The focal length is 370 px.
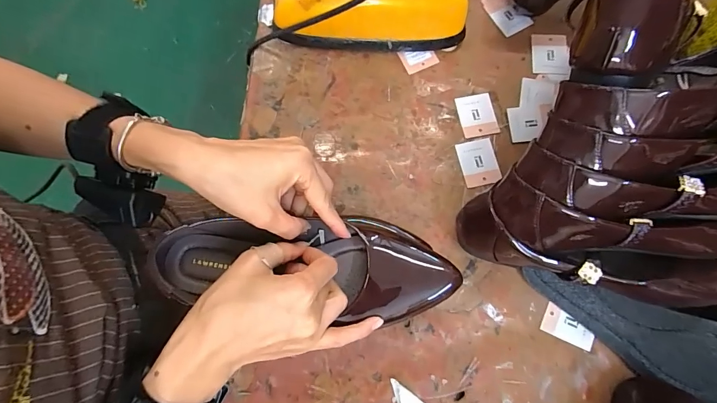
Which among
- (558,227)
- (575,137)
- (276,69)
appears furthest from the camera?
(276,69)

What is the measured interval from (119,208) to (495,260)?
0.326 metres

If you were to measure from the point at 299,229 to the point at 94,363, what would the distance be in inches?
6.89

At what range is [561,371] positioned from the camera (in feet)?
1.152

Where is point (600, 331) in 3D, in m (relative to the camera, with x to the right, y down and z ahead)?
(0.232, 0.124, 0.355)

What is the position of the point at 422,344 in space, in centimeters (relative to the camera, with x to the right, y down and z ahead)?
(6.3, 13.9, 36.0)

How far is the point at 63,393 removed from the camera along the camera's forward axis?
0.233 metres

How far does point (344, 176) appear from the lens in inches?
15.63

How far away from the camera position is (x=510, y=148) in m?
0.405

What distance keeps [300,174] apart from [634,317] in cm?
33.6

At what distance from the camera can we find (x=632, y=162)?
0.268 metres

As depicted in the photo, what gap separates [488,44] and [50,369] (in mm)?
494

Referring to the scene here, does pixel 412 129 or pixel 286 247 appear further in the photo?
pixel 412 129

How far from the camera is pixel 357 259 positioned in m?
0.340

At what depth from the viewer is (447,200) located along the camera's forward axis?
0.391m

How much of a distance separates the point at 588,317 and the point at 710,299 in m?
0.090

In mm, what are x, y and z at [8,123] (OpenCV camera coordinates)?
(-257, -58, 272)

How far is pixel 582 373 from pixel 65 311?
44.3 cm

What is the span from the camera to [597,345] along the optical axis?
1.185 ft

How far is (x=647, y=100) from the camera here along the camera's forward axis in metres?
0.248

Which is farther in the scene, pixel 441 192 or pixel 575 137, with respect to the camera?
pixel 441 192

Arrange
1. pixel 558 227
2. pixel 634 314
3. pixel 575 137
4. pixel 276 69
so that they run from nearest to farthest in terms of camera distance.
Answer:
pixel 575 137, pixel 558 227, pixel 634 314, pixel 276 69
